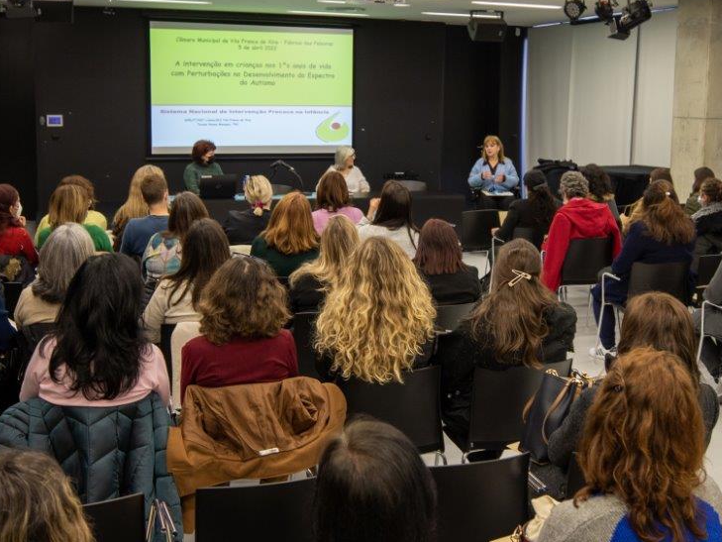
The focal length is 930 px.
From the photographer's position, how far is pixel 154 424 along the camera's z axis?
3210 mm

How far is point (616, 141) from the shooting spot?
1410 cm

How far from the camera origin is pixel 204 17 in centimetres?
1421

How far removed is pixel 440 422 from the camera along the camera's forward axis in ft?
13.2

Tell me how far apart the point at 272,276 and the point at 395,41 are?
12.9 metres

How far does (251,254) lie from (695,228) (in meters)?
3.33

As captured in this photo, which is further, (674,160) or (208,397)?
(674,160)

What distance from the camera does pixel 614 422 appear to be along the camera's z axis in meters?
2.03

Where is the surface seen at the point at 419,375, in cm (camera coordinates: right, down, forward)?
(24, 42, 384)

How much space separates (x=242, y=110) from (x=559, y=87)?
17.7 feet

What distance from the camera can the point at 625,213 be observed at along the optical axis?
1135 cm

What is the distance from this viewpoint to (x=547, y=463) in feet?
10.7

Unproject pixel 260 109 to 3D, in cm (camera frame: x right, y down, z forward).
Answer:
(-157, -256, 1477)

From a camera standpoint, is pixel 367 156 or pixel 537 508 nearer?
pixel 537 508

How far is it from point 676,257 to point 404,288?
10.8ft

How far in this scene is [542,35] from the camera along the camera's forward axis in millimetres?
16250

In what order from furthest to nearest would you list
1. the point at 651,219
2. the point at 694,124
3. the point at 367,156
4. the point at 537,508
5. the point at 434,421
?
the point at 367,156 > the point at 694,124 > the point at 651,219 > the point at 434,421 > the point at 537,508

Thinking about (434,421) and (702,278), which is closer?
(434,421)

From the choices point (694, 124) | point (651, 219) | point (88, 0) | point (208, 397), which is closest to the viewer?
point (208, 397)

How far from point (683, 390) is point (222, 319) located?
191 centimetres

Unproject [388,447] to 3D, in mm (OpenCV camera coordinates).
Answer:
(53, 327, 1754)

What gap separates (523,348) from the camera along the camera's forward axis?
387cm

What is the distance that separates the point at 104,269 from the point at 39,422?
527mm
